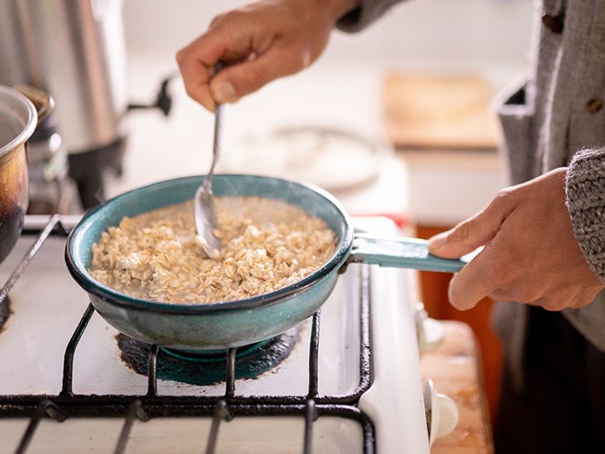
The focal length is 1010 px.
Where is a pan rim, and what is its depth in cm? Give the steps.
Pixel: (219, 305)
Opposite edges: (68, 268), (350, 246)
Span in the image = √((350 − 68)² + (268 − 246)²) = 283 px
Actual span ≈ 19.2 cm
Distance = focal length × actual span / span in the image = 1010 × 19.2 / 283 = 68.5 cm
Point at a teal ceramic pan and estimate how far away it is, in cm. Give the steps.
Pixel: (244, 310)
Opposite edges: (75, 277), (459, 260)
Span in the image = √((459 − 75)² + (277 − 260)²) = 384 px
Actual span ≈ 26.7 cm
Distance = focal length × actual span / span in the image = 1010 × 26.7 / 384 = 70.2 cm
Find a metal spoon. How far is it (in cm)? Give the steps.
Pixel: (207, 197)
Opposite edges: (207, 255), (218, 64)
Span in the image = √((218 − 207)² + (255 − 64)²) = 191 px
Actual span ≈ 15.3 cm
Distance = focal length × actual span / span in the image = 1010 × 15.3 / 191 = 80.9 cm
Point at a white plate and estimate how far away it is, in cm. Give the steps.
Pixel: (307, 157)
Opposite edges: (222, 154), (378, 160)
Span in the image = √((378 − 222)² + (160 − 154)²) = 156 px
Actual span ≈ 21.3 cm
Distance = focal length × actual span / span in the image = 1010 × 21.3 / 156 = 137.9 cm
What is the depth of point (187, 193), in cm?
84.4
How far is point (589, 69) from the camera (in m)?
0.844
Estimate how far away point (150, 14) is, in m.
1.875
